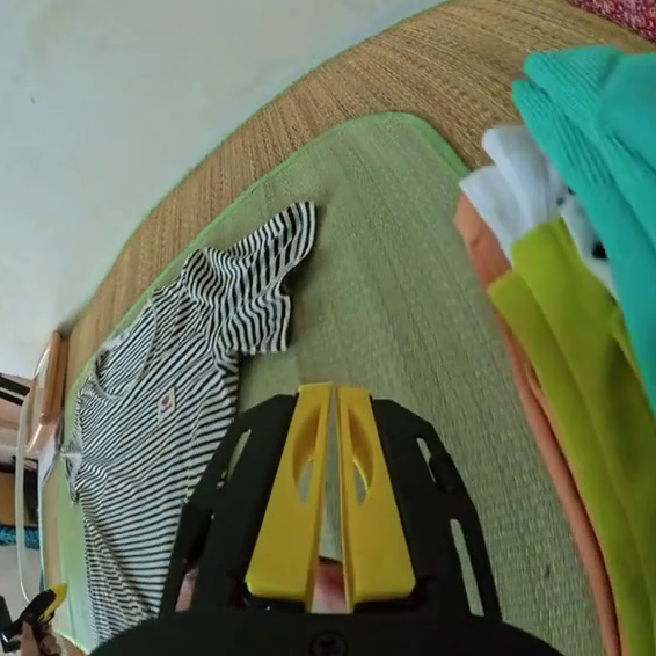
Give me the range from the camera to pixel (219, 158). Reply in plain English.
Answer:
Approximately 67 cm.
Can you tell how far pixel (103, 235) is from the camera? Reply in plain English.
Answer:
Its depth is about 82 cm.
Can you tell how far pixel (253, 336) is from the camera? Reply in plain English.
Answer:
The camera is 36 cm from pixel (253, 336).
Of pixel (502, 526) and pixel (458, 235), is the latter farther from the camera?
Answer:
yes
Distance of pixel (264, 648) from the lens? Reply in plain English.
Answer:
Looks like 3 cm.
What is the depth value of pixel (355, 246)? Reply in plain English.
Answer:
Maybe 34 cm.
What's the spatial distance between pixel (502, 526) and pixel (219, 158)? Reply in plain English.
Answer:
It comes to 80 cm.
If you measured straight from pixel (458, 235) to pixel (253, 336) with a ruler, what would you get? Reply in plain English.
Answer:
Best guess: 24 cm.
